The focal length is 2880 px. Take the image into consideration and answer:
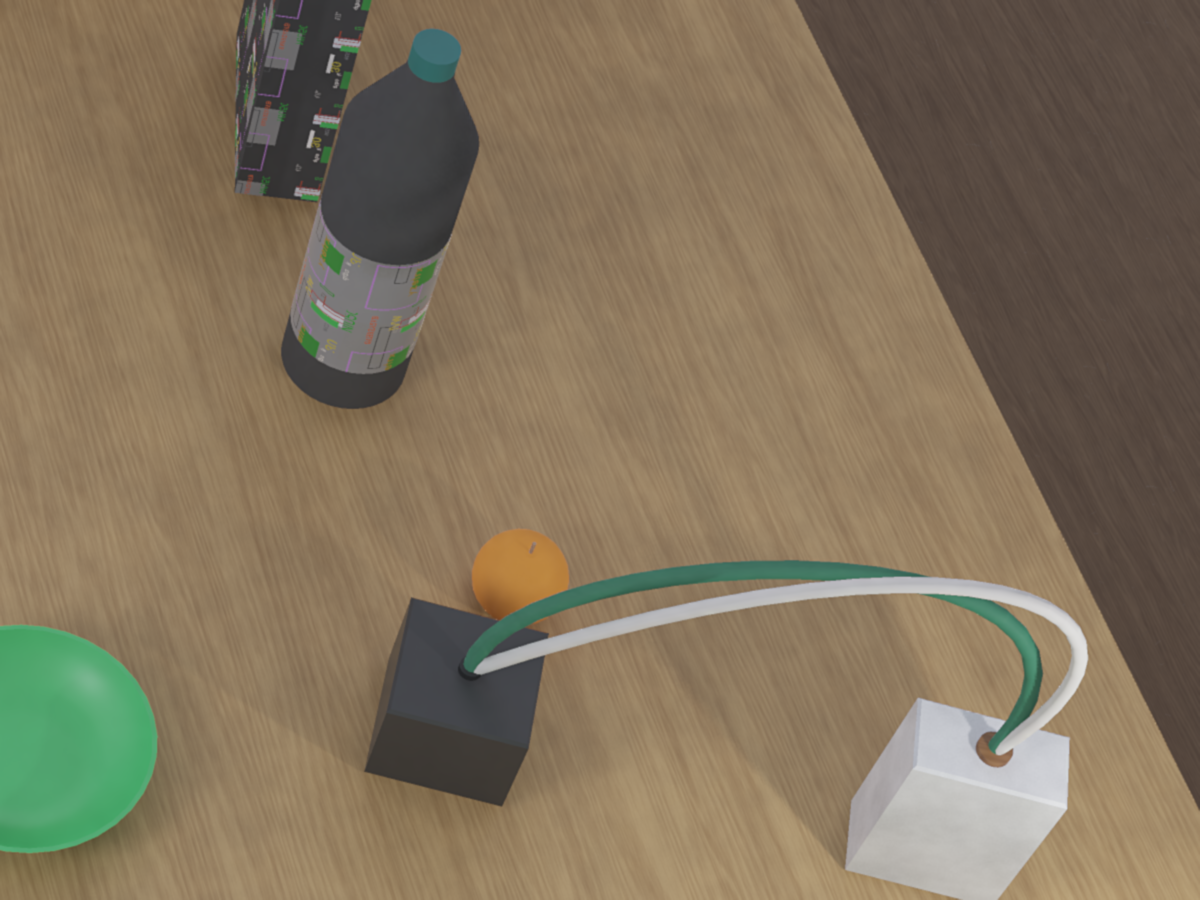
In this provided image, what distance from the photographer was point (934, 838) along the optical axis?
180.7cm

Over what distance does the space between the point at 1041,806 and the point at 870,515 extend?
1.080 feet

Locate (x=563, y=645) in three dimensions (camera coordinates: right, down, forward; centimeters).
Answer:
(-2.2, 11.8, 173.7)

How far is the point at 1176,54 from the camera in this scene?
3.74 meters

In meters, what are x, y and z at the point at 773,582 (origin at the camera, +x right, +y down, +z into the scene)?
(0.119, 0.091, 1.975)

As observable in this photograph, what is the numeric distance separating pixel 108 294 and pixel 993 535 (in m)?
0.64

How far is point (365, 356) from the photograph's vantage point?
6.317ft

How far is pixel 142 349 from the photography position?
77.01 inches

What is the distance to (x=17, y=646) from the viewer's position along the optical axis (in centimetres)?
176.8

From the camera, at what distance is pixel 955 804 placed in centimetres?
177.4

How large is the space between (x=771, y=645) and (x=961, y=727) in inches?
7.98

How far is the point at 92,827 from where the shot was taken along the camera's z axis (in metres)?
1.71

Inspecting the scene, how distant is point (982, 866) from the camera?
1825 millimetres

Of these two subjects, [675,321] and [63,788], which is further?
[675,321]

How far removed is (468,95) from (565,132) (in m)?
0.08

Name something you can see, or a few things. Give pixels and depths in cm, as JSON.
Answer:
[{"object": "bottle", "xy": [382, 229], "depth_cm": 182.4}]

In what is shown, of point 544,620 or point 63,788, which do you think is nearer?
point 63,788

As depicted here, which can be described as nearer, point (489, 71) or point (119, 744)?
point (119, 744)
